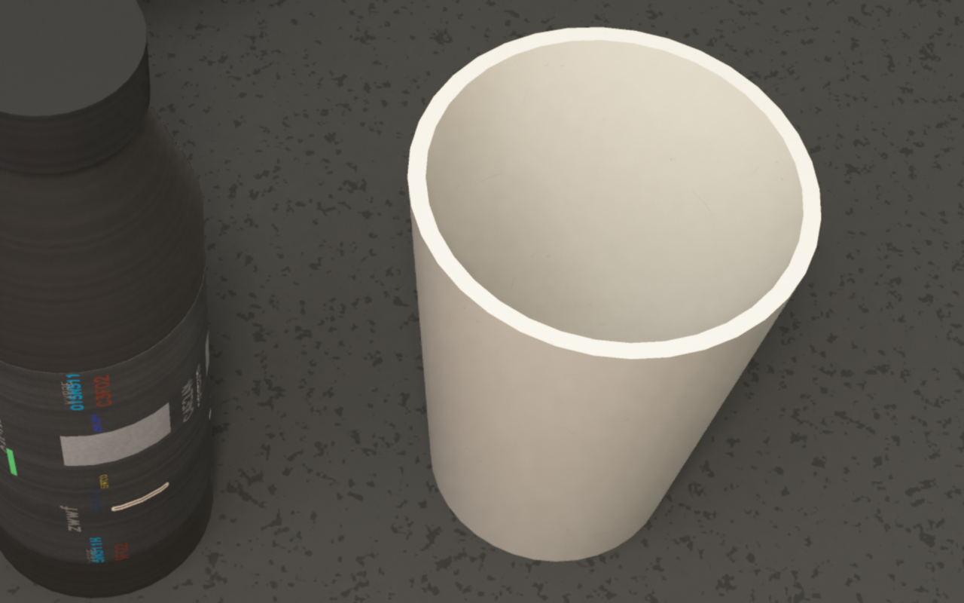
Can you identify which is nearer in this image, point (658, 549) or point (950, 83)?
point (658, 549)

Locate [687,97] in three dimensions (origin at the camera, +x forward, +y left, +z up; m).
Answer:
(0.361, -0.038, 0.037)

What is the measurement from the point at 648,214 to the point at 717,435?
60mm

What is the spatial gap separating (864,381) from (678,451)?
0.269 feet

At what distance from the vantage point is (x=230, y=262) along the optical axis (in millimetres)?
433

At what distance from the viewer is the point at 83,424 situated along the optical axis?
0.332 metres

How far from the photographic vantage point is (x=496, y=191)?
37.7 cm

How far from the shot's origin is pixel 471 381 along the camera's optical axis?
1.135 feet

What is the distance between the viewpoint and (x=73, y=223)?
0.297m

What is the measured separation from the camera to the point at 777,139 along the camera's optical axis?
349mm

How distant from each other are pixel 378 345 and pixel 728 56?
12.1cm

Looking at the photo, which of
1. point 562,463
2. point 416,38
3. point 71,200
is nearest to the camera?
point 71,200

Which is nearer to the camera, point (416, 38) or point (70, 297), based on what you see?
point (70, 297)

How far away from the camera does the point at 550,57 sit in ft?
1.171

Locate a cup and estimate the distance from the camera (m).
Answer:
(600, 246), 0.396 m

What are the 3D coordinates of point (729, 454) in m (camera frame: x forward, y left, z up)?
(0.418, -0.052, -0.032)

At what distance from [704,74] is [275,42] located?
0.146 metres

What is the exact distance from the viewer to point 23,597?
1.261 feet
